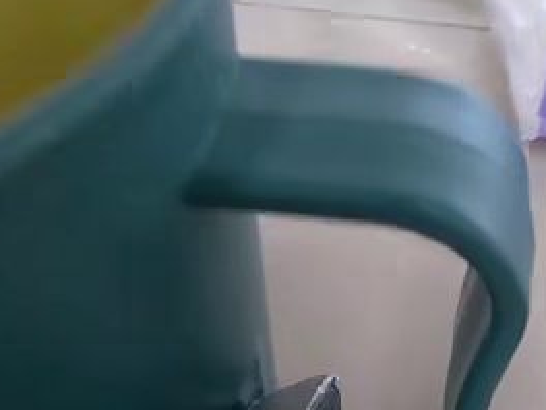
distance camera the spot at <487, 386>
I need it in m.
0.074 m, roughly.
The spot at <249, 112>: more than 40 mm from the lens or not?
Yes
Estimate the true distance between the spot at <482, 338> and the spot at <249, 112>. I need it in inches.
Roughly 1.1 in.
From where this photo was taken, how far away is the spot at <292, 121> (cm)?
The spot at <292, 121> sits about 6.8 cm away.
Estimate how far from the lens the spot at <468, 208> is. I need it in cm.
Maybe 6.3 cm.
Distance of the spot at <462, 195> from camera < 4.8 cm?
No
